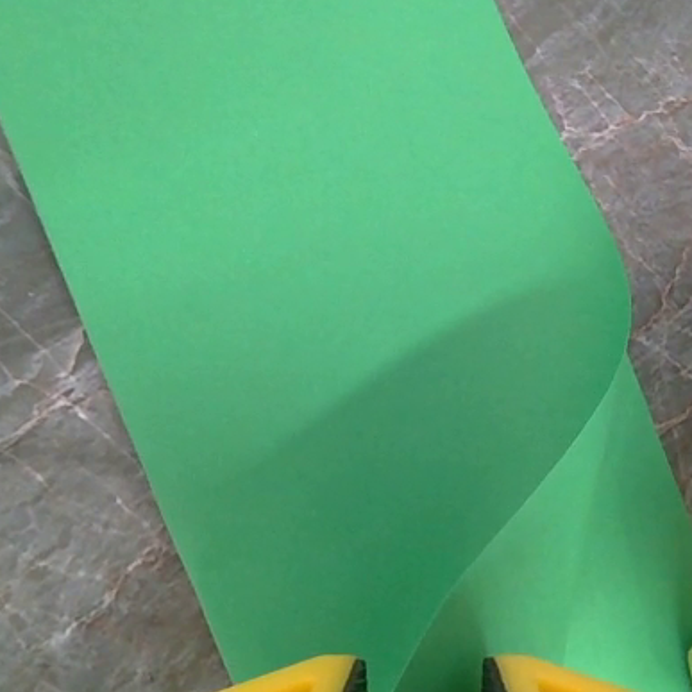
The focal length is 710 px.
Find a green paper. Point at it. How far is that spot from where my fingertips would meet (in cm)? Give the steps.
Where the fingertips would meet: pixel (424, 685), depth ~ 9.4 cm
Green paper: pixel (338, 258), depth ~ 13.0 cm
Ahead = object depth - fingertip depth = 13.0 - 9.4 = 3.6 cm
Right of the fingertips ~ -1.5 cm
Down from the fingertips ~ -6.6 cm
Distance = sqrt(ahead**2 + right**2 + down**2) = sqrt(3.6**2 + (-1.5)**2 + (-6.6)**2) = 7.7 cm
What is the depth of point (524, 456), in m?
0.137
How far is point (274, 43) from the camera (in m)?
0.129
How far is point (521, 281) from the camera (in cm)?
13.8
